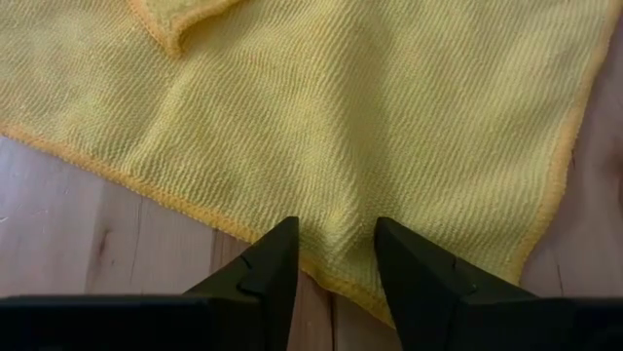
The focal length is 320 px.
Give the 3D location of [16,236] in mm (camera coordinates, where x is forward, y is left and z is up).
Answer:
(106, 101, -20)

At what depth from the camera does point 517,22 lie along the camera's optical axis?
0.122 metres

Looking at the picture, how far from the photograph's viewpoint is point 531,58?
0.382 ft

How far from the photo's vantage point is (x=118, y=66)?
0.400ft

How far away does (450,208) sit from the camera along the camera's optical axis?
0.337 ft

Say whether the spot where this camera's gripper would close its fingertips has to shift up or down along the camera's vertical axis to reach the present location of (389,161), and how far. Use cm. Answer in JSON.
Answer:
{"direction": "up", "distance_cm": 2.5}

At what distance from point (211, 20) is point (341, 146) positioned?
0.251 feet

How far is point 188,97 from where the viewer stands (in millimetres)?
116

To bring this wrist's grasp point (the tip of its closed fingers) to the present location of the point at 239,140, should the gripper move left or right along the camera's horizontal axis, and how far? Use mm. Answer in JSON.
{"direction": "left", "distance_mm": 37}

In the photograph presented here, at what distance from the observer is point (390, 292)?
0.292 feet

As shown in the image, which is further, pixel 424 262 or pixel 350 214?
pixel 350 214

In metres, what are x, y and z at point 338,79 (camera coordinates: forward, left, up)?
(0.113, -0.009, 0.035)

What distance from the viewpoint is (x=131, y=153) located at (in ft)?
0.368

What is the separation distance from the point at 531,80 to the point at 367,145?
0.066 metres

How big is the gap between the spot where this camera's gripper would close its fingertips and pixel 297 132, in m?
0.039

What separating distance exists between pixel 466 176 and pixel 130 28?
5.56 inches

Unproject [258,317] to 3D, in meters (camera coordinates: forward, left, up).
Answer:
(0.052, 0.009, -0.023)

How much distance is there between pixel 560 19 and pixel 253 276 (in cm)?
14.7

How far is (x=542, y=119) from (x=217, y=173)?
11.5cm

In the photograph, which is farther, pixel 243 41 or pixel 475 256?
pixel 243 41

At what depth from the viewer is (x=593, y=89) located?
4.54 inches

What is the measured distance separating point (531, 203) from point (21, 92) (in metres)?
0.188

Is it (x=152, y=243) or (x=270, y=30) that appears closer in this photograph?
(x=152, y=243)

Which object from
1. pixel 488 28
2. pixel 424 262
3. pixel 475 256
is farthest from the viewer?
pixel 488 28

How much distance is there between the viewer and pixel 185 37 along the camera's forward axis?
12.5 cm

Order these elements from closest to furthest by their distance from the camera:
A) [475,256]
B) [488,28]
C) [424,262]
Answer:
[424,262] → [475,256] → [488,28]

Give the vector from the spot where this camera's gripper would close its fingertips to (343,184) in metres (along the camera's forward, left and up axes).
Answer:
(-0.006, 0.000, 0.017)
